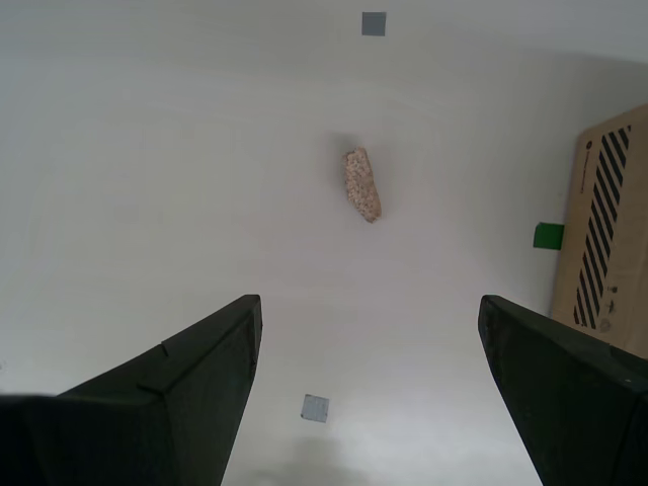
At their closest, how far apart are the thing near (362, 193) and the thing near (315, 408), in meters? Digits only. 0.18
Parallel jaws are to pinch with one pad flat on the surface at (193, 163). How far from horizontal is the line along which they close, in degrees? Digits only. 90
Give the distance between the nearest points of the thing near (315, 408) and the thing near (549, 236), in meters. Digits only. 0.25
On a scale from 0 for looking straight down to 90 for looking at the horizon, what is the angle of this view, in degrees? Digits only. 3
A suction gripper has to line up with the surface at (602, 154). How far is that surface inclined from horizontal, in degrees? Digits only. 88
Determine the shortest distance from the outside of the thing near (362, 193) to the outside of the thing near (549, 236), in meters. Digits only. 0.15
